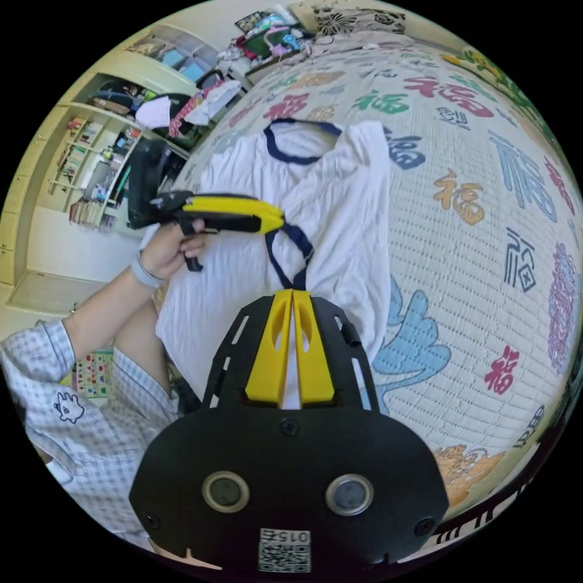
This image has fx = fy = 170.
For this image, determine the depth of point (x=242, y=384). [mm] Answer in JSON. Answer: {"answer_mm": 62}
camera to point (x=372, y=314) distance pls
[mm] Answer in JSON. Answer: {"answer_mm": 139}
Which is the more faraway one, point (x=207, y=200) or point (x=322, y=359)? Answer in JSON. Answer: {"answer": "point (x=207, y=200)"}
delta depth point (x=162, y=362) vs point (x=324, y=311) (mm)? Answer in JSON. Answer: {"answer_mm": 283}
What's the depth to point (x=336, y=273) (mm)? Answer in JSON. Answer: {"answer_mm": 154}
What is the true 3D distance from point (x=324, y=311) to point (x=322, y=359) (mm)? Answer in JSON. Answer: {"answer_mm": 32}
